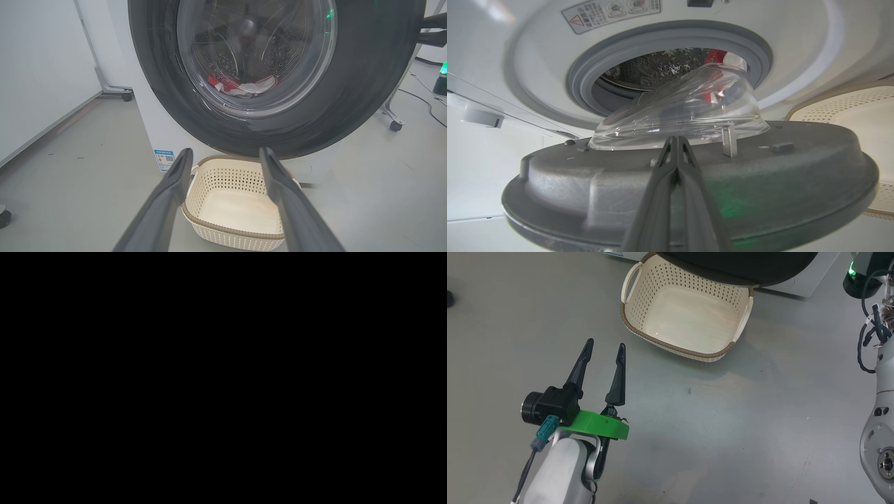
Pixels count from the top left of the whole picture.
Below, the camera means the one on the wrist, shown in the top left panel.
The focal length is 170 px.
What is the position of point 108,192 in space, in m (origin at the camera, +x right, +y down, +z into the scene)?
(-0.358, 0.184, 0.519)

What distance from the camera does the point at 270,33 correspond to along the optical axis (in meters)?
0.338

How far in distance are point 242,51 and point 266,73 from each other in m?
0.073

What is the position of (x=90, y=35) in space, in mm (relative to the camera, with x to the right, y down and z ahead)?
(-716, -527, 882)

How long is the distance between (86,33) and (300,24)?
109.2 centimetres

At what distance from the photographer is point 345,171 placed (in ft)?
2.413

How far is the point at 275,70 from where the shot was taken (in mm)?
378

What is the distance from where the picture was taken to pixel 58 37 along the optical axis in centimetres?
74.2

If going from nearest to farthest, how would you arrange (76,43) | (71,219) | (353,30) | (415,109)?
(353,30) < (71,219) < (76,43) < (415,109)

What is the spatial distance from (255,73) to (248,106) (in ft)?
0.245

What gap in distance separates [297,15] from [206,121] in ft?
0.846

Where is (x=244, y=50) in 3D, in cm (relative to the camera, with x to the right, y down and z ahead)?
(4.3, -17.6, 36.3)

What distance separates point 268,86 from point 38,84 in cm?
95.4

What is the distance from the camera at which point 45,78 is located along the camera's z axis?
719mm

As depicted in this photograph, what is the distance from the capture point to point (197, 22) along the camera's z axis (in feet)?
1.028

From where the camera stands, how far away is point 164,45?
30.1 centimetres

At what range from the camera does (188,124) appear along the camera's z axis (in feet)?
1.168

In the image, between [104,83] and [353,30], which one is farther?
[104,83]

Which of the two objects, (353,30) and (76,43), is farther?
(76,43)

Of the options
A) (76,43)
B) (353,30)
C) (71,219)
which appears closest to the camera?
(353,30)

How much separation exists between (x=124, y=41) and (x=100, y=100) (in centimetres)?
82.2

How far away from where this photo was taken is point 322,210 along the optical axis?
567mm

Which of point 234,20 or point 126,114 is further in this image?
point 126,114
